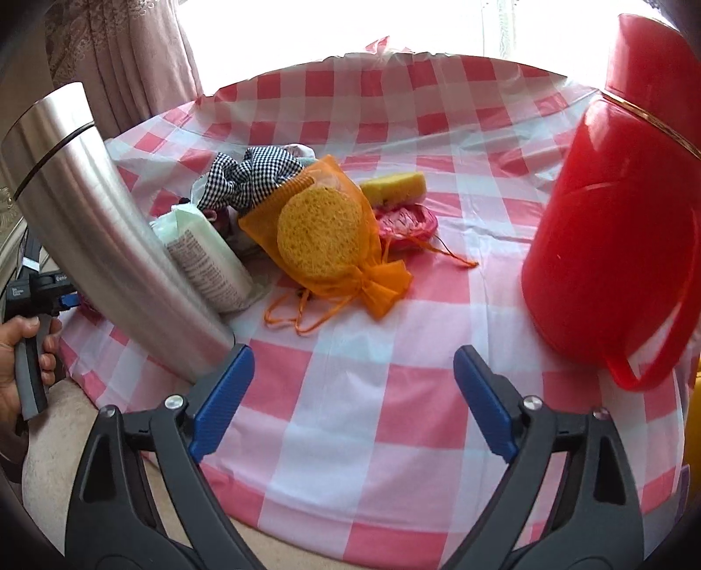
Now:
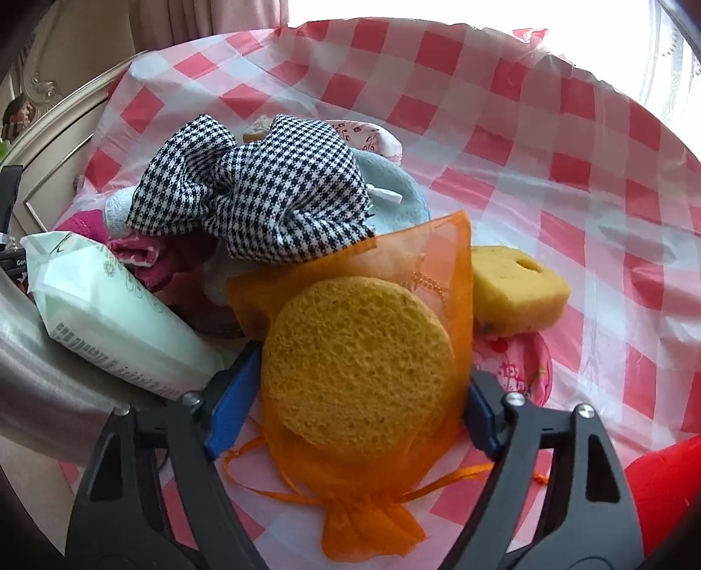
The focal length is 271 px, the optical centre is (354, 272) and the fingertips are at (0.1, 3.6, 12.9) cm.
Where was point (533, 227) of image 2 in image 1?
[412, 166]
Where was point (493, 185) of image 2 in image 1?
[379, 154]
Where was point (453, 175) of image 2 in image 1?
[352, 158]
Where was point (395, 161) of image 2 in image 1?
[312, 158]
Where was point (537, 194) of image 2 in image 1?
[411, 147]
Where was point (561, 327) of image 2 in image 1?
[442, 203]
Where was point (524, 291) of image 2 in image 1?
[394, 180]
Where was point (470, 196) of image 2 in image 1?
[365, 165]
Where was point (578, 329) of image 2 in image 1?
[456, 201]
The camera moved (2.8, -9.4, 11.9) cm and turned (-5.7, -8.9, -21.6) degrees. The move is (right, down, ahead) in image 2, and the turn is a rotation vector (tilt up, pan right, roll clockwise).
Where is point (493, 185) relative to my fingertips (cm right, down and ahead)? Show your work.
Match in image 1: (379, 154)
Lens distortion: noticeable, but triangulation still works here
Without the rotation = (379, 154) rotated by (5.7, 8.9, 21.6) degrees = (475, 143)
Disparity in y = 143 - 185 = -42 px
Pixels from centre = 143 - 272 = -129 px
Depth = (focal length · move down - pixels from centre · move ahead) / disparity = (271 · (-9.4) - (-129) · 11.9) / (-42) = (-2547.4 - (-1535.1)) / (-42) = -1012.3 / (-42) = 24.1 cm
Right of the camera ≈ 14.3 cm
Down from the camera ≈ -8.9 cm
Offset = (right, down, depth) - fingertips = (14.3, -8.9, 24.1) - (0.1, 3.6, 12.9) = (14.2, -12.5, 11.2) cm
Between the fingers? no
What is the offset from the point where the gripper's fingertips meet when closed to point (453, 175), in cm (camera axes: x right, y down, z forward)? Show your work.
Match in image 1: (352, 158)
Lens distortion: small
Without the rotation = (352, 158) rotated by (5.7, 8.9, 21.6) degrees = (445, 138)
Disparity in y = 138 - 175 = -37 px
Pixels from centre = 138 - 272 = -134 px
Depth = (focal length · move down - pixels from centre · move ahead) / disparity = (271 · (-9.4) - (-134) · 11.9) / (-37) = (-2547.4 - (-1594.6)) / (-37) = -952.8 / (-37) = 25.8 cm
Right of the camera ≈ 10.5 cm
Down from the camera ≈ -10.3 cm
Offset = (right, down, depth) - fingertips = (10.5, -10.3, 25.8) - (0.1, 3.6, 12.9) = (10.4, -13.9, 12.9) cm
Between the fingers? no
